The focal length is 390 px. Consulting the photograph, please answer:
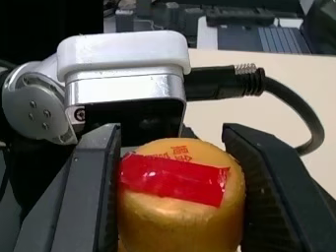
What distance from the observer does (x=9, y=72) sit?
28.1 centimetres

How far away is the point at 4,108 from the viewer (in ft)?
0.91

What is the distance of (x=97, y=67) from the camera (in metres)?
0.13

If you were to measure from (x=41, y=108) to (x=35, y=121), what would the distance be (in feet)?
0.04

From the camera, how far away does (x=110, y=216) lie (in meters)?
0.07

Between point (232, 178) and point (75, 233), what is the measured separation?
0.117ft

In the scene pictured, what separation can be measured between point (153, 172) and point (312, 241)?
3.3 centimetres

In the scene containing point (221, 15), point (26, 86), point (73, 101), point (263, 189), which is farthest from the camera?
point (221, 15)

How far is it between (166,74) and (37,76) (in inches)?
5.83

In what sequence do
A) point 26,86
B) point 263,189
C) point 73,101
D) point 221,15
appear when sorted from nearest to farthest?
point 263,189 → point 73,101 → point 26,86 → point 221,15

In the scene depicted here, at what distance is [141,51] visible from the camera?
13.6 cm

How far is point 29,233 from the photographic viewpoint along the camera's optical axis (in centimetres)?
6.4

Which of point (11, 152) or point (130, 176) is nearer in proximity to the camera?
point (130, 176)

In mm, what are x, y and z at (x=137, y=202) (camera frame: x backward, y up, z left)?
(-80, -15, 6)

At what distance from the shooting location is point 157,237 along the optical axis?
0.08 meters

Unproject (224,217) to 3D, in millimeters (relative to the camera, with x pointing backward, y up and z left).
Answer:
(-79, -18, -11)

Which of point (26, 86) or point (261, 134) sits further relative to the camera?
point (26, 86)

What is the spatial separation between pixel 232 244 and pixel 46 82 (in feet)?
0.66

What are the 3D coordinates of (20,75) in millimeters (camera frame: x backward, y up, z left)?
(-264, 36, 104)

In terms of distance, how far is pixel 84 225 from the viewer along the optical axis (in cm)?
6.3

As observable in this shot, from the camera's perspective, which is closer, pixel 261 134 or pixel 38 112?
pixel 261 134

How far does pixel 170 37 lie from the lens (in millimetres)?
143
